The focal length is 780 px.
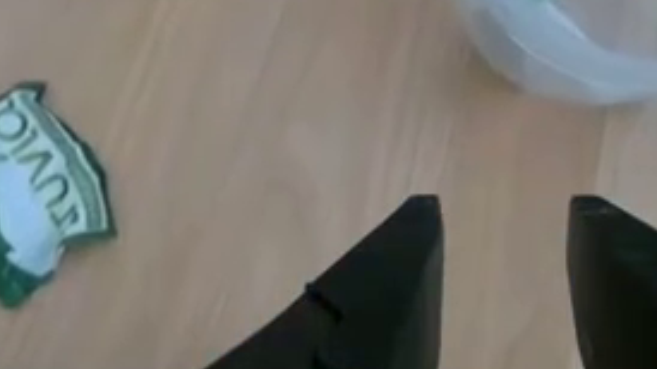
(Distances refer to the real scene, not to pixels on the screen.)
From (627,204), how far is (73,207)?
0.511 feet

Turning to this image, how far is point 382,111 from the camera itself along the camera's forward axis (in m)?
0.228

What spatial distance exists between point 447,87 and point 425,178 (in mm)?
30

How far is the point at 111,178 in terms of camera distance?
21.4 centimetres

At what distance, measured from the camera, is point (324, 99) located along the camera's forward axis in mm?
227

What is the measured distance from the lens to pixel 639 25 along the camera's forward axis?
243 mm

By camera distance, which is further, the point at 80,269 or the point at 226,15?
the point at 226,15

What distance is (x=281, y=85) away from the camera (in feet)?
0.745

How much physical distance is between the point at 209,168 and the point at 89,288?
0.138ft

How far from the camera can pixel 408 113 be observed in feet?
0.750

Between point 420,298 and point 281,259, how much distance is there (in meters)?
0.137

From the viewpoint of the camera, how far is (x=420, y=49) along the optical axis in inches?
9.24

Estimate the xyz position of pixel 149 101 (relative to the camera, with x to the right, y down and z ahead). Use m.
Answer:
(-0.049, -0.023, 0.221)

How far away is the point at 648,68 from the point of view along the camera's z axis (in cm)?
18.4

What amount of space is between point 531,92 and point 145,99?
4.49 inches

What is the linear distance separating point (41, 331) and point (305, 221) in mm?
69

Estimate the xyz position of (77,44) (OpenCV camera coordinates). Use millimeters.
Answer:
(-69, -40, 223)

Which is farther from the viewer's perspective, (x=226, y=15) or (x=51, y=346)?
(x=226, y=15)

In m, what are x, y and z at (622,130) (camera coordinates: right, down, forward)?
(0.093, -0.017, 0.234)

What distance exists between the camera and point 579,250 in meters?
0.097
